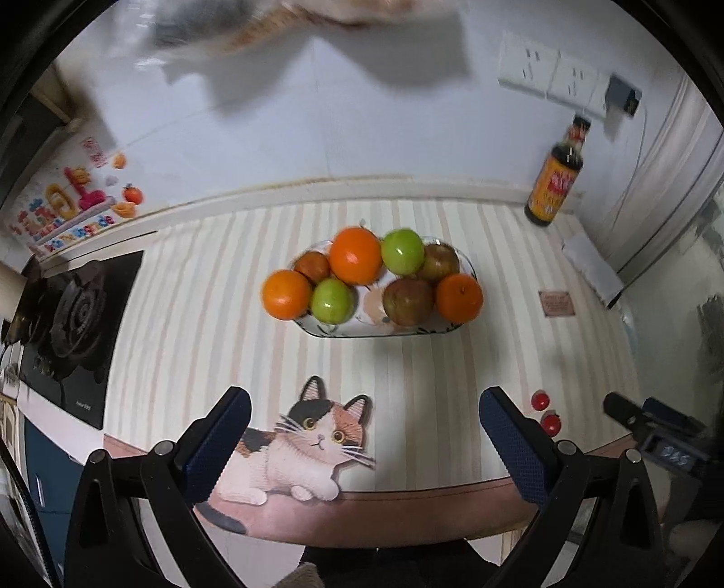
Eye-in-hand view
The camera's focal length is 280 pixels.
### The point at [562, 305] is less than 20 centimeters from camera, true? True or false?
False.

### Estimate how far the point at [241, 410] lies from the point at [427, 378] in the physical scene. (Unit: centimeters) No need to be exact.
29 centimeters.

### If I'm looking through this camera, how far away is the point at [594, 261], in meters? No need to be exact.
0.40 meters.

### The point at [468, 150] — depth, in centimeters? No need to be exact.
40 centimeters.

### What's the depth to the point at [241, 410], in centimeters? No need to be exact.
9 centimeters.

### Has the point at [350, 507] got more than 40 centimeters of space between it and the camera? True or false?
False.

